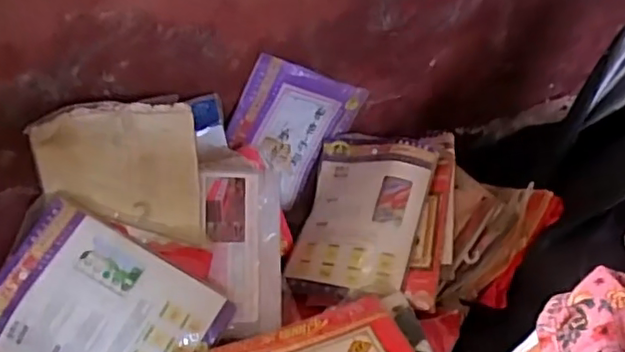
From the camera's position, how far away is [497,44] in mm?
1154

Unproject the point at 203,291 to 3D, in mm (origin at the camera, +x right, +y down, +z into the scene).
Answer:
(-144, 155, 827)

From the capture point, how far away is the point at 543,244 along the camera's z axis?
764 mm

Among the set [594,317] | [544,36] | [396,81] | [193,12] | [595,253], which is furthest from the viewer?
[544,36]

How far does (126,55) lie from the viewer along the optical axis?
84.0cm

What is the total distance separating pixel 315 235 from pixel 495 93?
0.50 m

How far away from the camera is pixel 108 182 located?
2.733 ft

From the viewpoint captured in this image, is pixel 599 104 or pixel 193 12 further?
pixel 599 104

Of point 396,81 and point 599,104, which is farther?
point 396,81

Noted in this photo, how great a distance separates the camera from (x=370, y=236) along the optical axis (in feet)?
3.08

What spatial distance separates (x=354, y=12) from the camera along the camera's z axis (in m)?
0.94

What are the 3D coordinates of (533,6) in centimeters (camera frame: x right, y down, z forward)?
(42.1, -32.3, 114.8)

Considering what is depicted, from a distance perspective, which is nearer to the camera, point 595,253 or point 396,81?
point 595,253

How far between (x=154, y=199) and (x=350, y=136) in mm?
356

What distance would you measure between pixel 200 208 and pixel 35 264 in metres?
0.21

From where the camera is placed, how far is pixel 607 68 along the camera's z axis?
911mm

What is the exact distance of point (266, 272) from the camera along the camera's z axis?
88.7cm

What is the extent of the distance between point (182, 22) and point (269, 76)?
6.22 inches

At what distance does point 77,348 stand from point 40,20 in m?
0.40

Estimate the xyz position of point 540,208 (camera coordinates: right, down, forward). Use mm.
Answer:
(326, 46, 847)

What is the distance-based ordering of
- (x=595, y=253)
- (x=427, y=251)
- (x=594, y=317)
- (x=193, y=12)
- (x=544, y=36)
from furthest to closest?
1. (x=544, y=36)
2. (x=427, y=251)
3. (x=193, y=12)
4. (x=595, y=253)
5. (x=594, y=317)

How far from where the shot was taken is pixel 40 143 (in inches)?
31.66

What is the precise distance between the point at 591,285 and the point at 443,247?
2.022 ft
